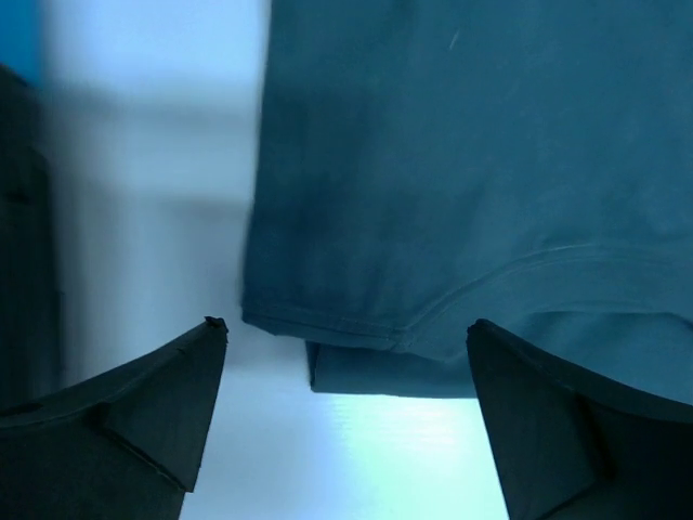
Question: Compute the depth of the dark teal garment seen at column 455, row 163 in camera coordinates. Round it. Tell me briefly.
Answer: 21 cm or so.

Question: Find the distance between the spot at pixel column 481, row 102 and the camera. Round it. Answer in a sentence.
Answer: Its depth is about 21 cm.

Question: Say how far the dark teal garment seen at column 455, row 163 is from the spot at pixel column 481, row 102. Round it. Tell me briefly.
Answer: roughly 3 cm

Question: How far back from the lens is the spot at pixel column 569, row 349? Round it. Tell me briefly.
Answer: 24 cm.

